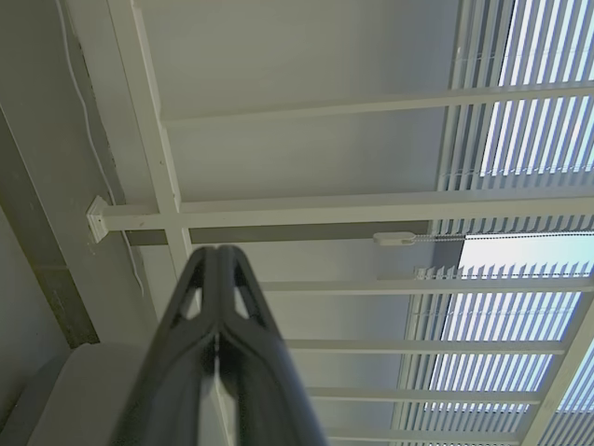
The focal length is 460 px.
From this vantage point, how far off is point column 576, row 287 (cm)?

105.7 centimeters, roughly.

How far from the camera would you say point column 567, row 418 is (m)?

1.433 meters.

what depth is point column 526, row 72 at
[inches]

Roughly 33.1 inches.

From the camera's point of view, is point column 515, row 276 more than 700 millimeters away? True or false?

true

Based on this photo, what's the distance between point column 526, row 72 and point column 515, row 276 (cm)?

Around 47.8 centimeters, point to point.

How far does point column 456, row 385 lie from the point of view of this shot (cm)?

Looks like 128.0 centimeters.

